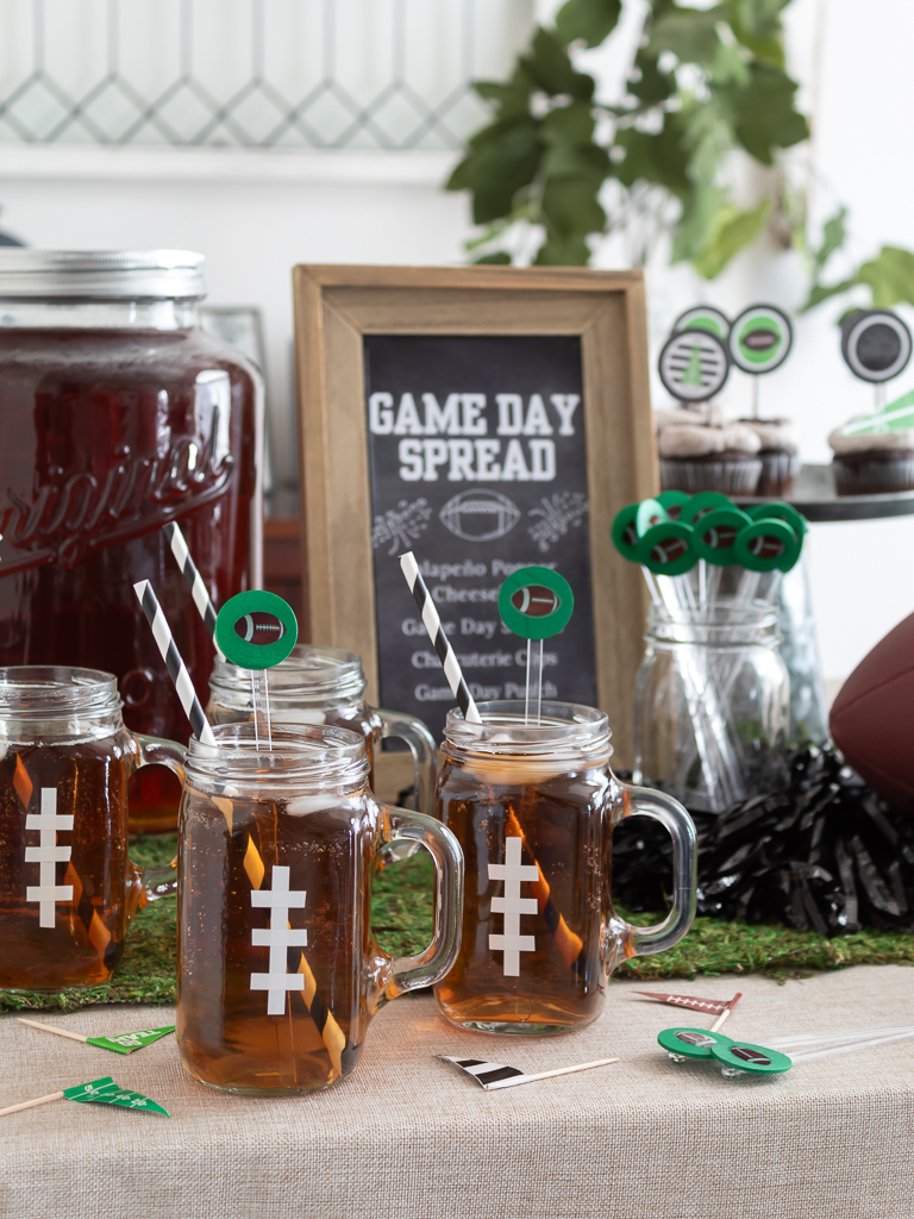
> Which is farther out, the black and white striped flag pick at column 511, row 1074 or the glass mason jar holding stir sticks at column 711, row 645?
The glass mason jar holding stir sticks.
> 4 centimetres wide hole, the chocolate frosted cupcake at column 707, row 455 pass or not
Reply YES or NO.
NO.
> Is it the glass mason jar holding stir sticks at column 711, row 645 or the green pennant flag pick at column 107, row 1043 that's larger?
Looks like the glass mason jar holding stir sticks.
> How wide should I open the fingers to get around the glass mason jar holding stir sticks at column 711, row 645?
Looks like 6.6 centimetres.
